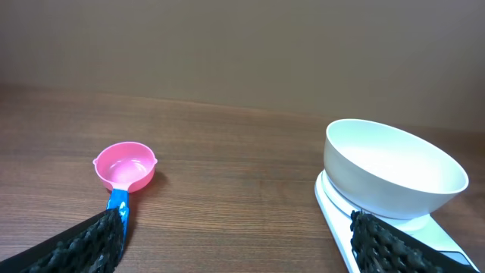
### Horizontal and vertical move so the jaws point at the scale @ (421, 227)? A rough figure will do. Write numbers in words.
Right two hundred twenty-five millimetres, then down one hundred sixty-four millimetres

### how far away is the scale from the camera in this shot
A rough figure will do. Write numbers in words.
Three hundred six millimetres

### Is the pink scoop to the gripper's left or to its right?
Left

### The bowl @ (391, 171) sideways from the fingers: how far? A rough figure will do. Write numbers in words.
Right two hundred twenty-nine millimetres

